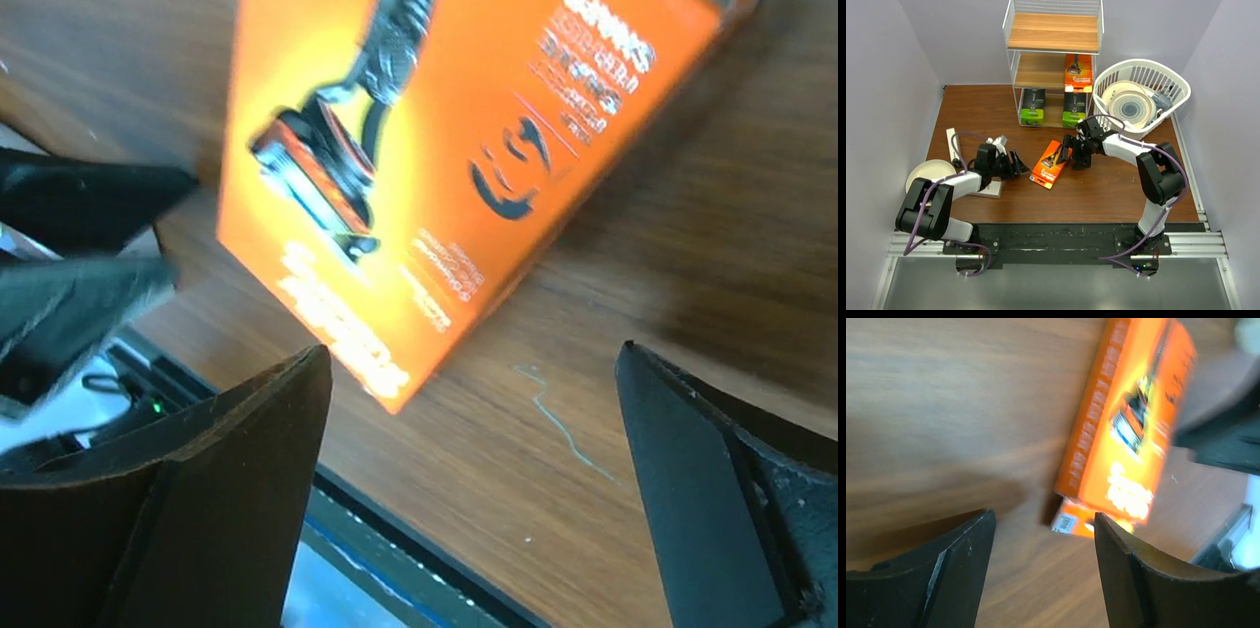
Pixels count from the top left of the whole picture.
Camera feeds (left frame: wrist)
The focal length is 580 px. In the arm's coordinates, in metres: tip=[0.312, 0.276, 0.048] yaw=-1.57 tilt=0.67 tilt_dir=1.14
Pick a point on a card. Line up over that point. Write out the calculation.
Card: pixel (452, 118)
Where the gripper would land: (542, 291)
Error right in the image ≈ -0.012 m
Error up in the image ≈ 0.058 m
Image right, in the arm's axes = (cos(yaw), sin(yaw)) = (cos(-1.57), sin(-1.57)) = (0.001, -1.000)
Image up, in the arm's axes = (-sin(yaw), cos(yaw)) = (1.000, 0.001)
Move = error right × image right + error up × image up = -0.012 × (0.001, -1.000) + 0.058 × (1.000, 0.001) = (0.058, 0.012) m
New position = tip + move = (0.312, 0.276) + (0.058, 0.012) = (0.370, 0.288) m
Distance to move = √(0.058² + 0.012²) = 0.059 m
Already lined up (within 0.02 m)? 0.059 ≥ 0.02, so no
